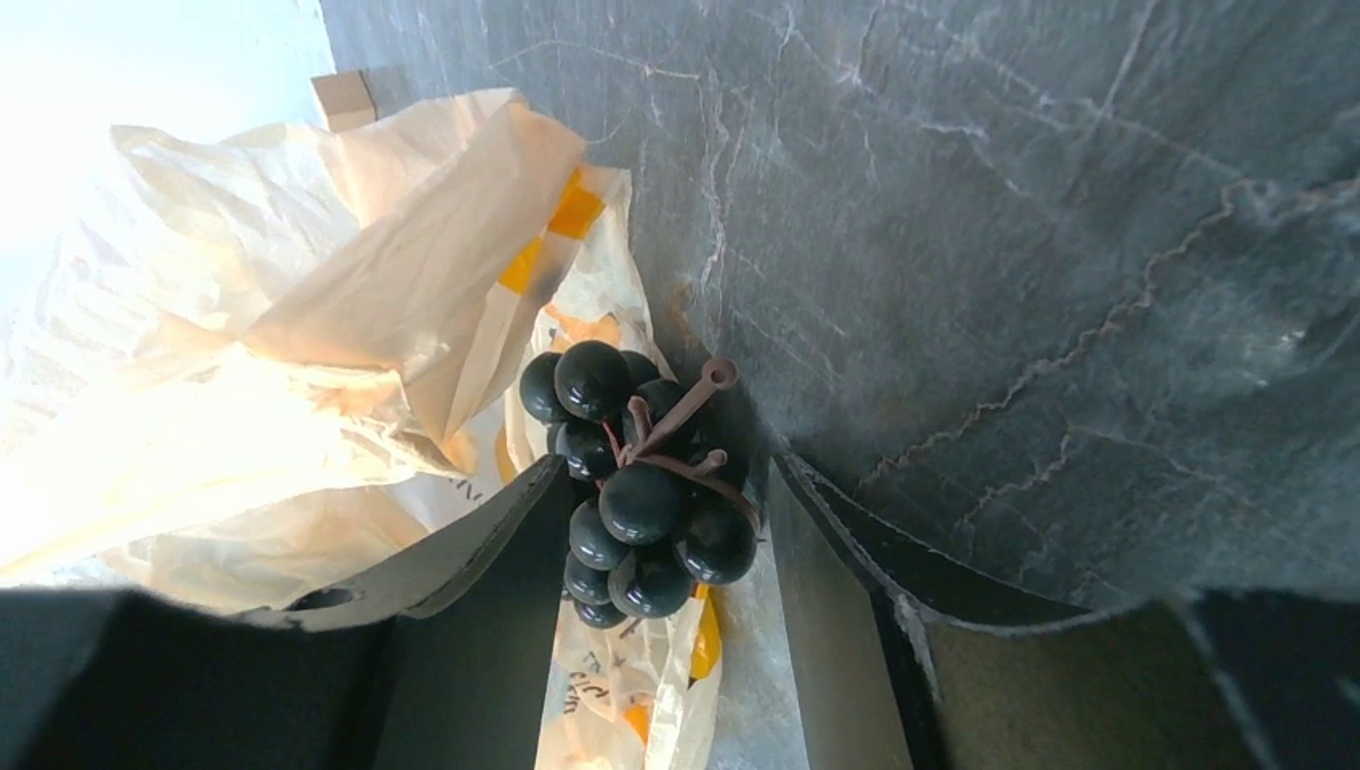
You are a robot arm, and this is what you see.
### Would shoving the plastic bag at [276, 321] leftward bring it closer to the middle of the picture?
no

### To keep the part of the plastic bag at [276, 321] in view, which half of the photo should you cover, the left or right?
right

